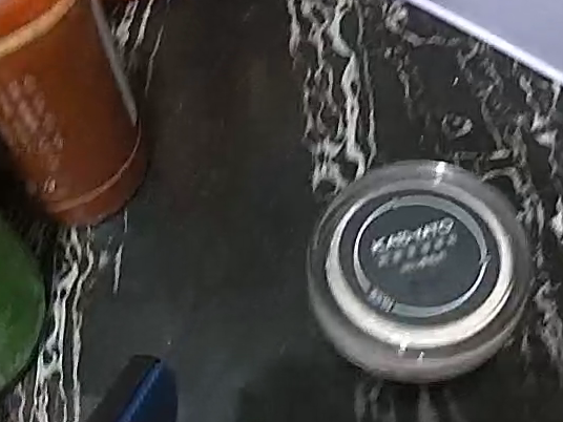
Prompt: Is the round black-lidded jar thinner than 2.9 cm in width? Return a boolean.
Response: false

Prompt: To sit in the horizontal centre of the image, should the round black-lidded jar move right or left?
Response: left

